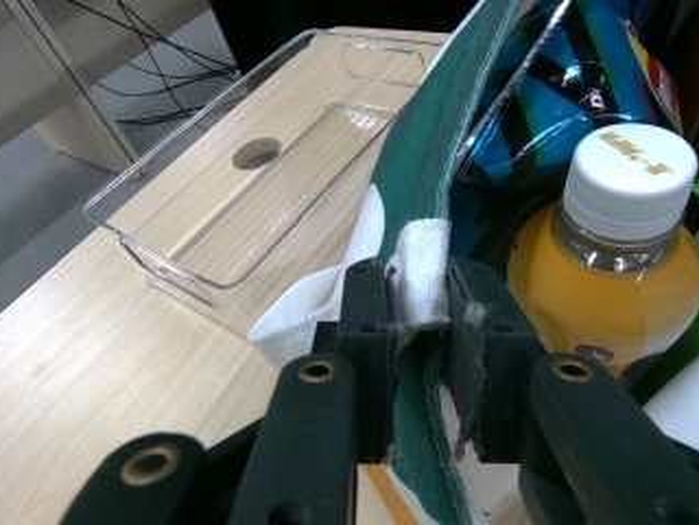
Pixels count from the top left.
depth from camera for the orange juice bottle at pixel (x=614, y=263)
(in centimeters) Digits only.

13.2

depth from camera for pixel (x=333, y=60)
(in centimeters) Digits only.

50.5

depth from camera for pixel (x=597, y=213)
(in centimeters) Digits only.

12.5

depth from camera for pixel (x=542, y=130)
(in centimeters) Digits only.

14.8

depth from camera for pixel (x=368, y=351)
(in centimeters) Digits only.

7.7

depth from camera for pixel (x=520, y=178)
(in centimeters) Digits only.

15.4

